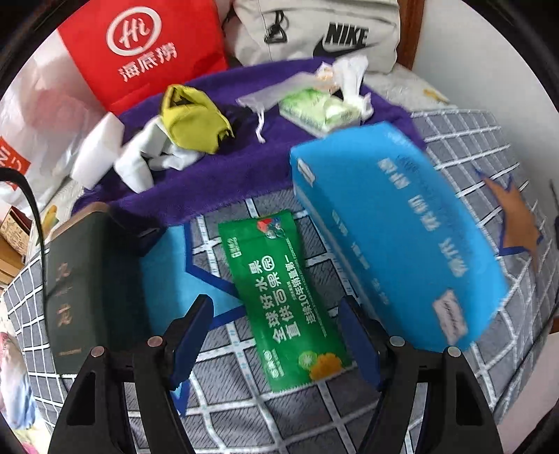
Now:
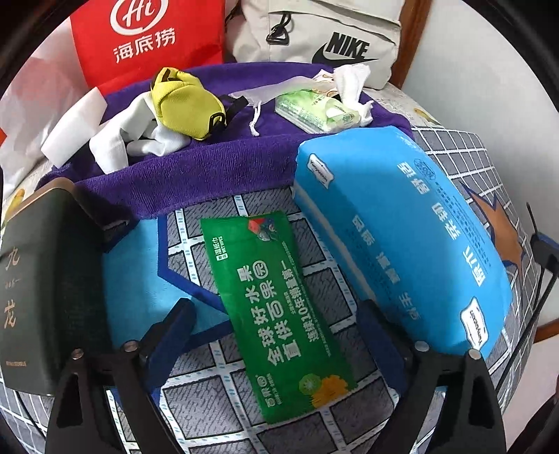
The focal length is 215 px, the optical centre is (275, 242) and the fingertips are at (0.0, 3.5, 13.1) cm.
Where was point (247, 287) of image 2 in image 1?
[257, 278]
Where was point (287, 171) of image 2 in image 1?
[289, 174]
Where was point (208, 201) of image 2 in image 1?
[224, 207]
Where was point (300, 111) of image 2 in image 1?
[301, 113]
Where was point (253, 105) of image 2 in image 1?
[257, 113]
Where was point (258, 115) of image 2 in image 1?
[262, 122]
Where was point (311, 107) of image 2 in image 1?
[310, 109]
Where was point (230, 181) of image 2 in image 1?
[241, 188]
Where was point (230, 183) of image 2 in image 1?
[241, 189]
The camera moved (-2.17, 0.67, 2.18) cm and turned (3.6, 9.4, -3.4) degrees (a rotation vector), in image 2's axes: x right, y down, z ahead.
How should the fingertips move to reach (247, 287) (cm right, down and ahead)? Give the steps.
Match in image 1: (257, 278)
Lens distortion: small
Without the rotation = (257, 278) rotated by (-3.6, -9.4, 3.4) degrees = (218, 291)
Disparity in x = 218 - 247 = -29 px
Pixels from centre = 218 - 275 = -57 px
Depth = (focal length × move right - pixels from centre × move ahead) / disparity = (215 × (-2.17) - (-57) × 2.18) / (-29) = (-466.55 - (-124.26)) / (-29) = -342.29 / (-29) = 11.8 cm
Right of the camera = (x - centre x) × depth / focal length = (247 - 275) × 11.8 / 215 = -1.5 cm
Down from the camera = (y - centre y) × depth / focal length = (287 - 242) × 11.8 / 215 = 2.5 cm
Offset = (right, down, depth) - fingertips = (-1.5, 2.5, 11.8) - (0.0, 3.5, 13.1) = (-1.5, -1.0, -1.3) cm
If I closed now, would that point be between the fingertips? maybe
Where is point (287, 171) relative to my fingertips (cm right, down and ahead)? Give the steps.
Match in image 1: (289, 174)
Lens distortion: small
Without the rotation = (289, 174) rotated by (-3.6, -9.4, 3.4) degrees = (257, 188)
Disparity in x = 257 - 287 = -30 px
Pixels from centre = 257 - 275 = -18 px
Depth = (focal length × move right - pixels from centre × move ahead) / disparity = (215 × (-2.17) - (-18) × 2.18) / (-30) = (-466.55 - (-39.24)) / (-30) = -427.31 / (-30) = 14.2 cm
Right of the camera ≈ 0.8 cm
Down from the camera ≈ -4.9 cm
Offset = (right, down, depth) - fingertips = (0.8, -4.9, 14.2) - (0.0, 3.5, 13.1) = (0.8, -8.4, 1.1) cm
If I closed now, would that point be between the fingertips? no
